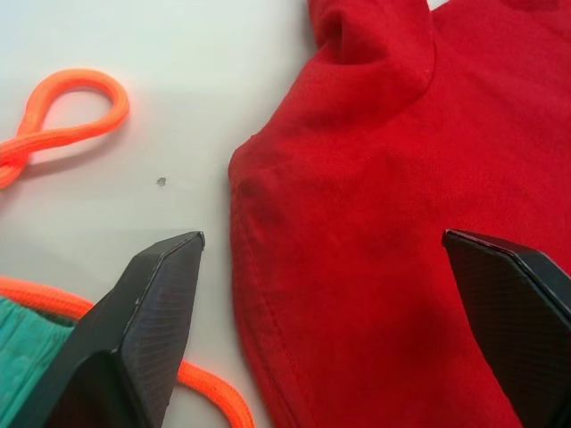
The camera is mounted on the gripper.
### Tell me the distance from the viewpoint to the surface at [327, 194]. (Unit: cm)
10.6 centimetres

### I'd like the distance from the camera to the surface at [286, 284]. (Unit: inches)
3.7 inches

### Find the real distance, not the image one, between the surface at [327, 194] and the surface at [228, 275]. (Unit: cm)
3.9 centimetres

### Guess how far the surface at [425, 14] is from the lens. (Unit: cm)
14.2 centimetres

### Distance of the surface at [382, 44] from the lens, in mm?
121 millimetres

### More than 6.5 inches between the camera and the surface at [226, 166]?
no

